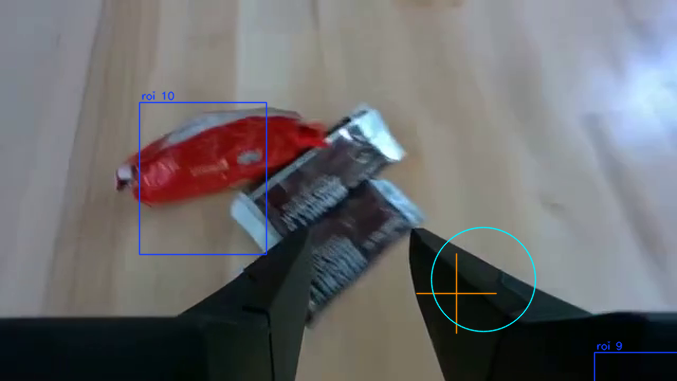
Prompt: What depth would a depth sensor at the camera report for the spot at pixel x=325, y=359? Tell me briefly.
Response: The spot at pixel x=325, y=359 sits about 0.128 m away.

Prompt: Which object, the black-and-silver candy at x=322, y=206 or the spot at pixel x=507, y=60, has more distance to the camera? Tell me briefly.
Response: My answer is the spot at pixel x=507, y=60.

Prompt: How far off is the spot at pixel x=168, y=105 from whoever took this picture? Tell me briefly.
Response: Around 0.168 m.

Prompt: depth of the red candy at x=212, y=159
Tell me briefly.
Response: Maybe 0.142 m.

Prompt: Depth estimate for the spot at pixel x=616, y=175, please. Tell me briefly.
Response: Somewhere near 0.164 m.

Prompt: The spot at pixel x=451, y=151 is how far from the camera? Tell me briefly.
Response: 0.165 m.

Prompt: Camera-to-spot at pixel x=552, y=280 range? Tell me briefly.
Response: Around 0.143 m.

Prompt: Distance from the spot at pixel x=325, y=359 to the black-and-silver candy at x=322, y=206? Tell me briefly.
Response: ~0.058 m

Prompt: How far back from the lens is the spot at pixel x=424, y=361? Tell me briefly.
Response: Around 0.129 m.

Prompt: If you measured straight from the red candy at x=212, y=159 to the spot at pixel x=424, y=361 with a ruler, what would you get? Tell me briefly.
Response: Roughly 0.116 m in a straight line.

